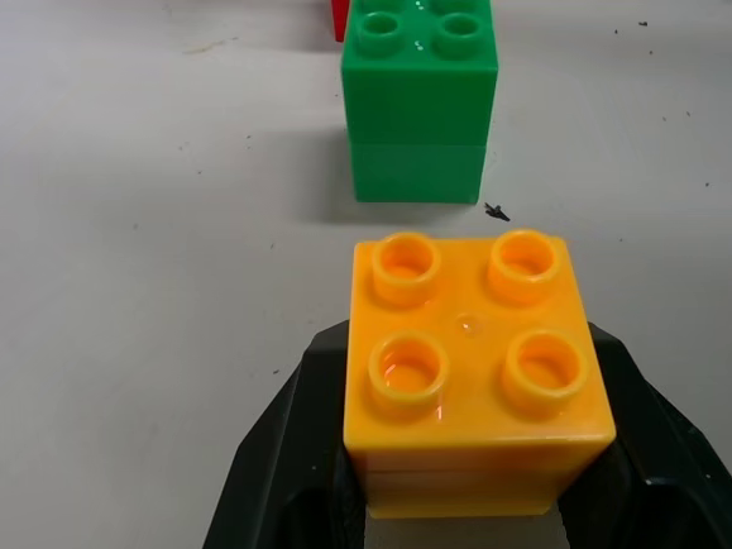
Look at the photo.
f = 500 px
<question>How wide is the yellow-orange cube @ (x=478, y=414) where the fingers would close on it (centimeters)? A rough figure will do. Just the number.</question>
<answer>3</answer>
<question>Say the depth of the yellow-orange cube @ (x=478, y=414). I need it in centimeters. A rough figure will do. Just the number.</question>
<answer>6</answer>
